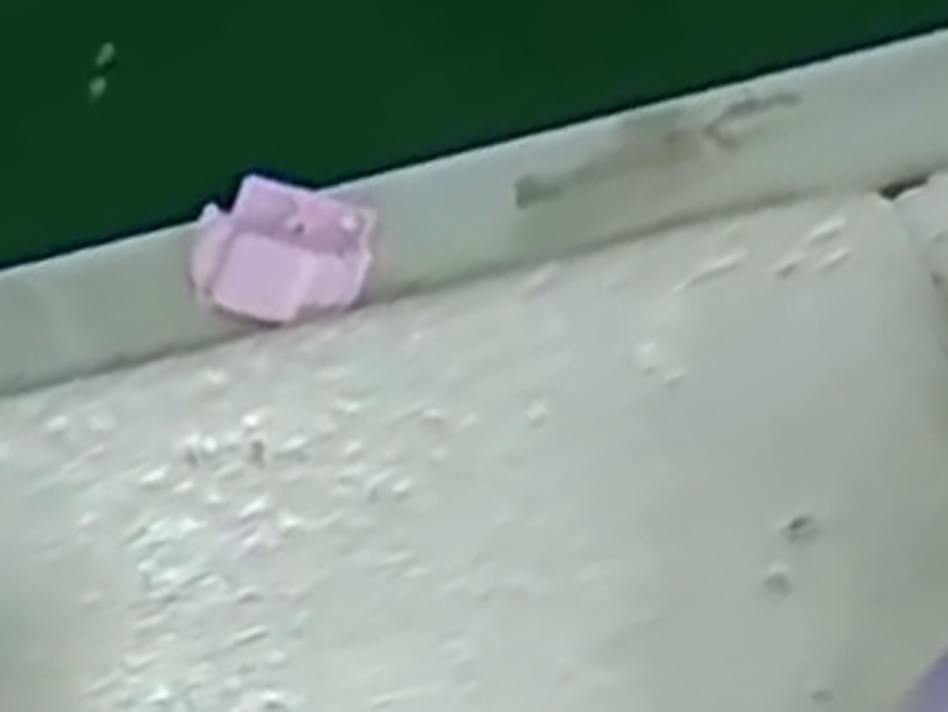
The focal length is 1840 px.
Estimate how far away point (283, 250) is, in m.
0.391
